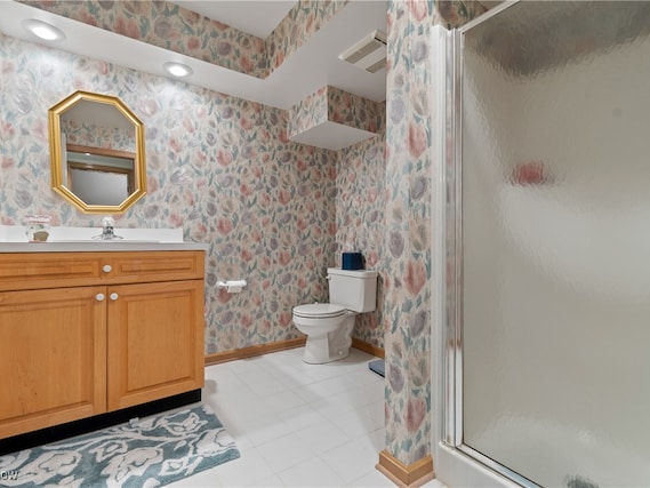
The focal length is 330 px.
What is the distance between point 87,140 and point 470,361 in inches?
99.8

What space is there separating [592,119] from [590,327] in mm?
651

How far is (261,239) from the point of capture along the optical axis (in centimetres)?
283

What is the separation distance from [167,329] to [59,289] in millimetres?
532

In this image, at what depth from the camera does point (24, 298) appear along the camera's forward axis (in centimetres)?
144

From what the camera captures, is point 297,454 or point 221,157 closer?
point 297,454

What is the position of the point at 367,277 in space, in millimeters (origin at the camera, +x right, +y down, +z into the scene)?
(341, 271, 2699)

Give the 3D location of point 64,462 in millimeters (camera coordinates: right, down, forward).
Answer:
(-1135, 950, 1418)

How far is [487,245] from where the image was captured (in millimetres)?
1297

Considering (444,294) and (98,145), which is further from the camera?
(98,145)

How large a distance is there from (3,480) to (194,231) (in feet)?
5.33

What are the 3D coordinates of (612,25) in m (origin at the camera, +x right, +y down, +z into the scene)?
(0.86, -0.65, 1.00)

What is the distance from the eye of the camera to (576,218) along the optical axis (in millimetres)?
1080

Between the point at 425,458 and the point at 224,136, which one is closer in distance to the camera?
the point at 425,458

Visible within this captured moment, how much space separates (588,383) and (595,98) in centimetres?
89

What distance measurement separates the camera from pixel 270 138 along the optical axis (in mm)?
2866

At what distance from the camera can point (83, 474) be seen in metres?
1.35

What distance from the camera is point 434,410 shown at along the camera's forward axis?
138cm

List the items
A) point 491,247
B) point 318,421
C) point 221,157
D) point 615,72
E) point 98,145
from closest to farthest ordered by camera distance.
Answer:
1. point 615,72
2. point 491,247
3. point 318,421
4. point 98,145
5. point 221,157

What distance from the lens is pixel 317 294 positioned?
3.15 m

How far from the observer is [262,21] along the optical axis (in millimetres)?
2236

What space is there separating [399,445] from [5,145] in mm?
2600

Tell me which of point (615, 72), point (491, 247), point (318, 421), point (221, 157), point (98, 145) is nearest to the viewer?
point (615, 72)
